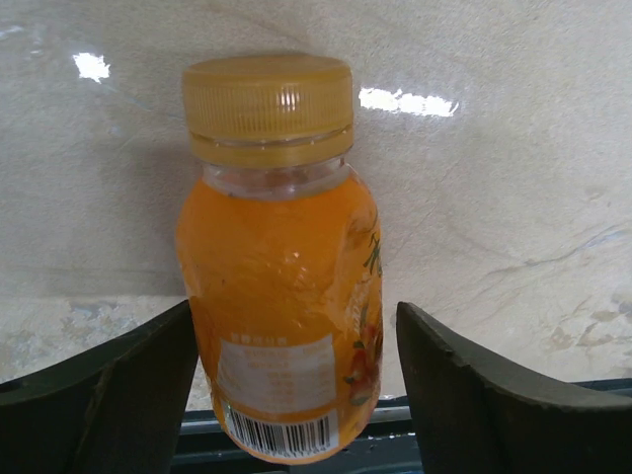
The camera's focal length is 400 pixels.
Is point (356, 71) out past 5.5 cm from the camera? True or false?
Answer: True
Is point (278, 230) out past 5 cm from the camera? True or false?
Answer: True
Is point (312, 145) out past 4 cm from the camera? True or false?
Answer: True
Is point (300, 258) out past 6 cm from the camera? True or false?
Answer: True
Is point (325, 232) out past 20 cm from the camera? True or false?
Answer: False
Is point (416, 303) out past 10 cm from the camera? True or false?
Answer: True
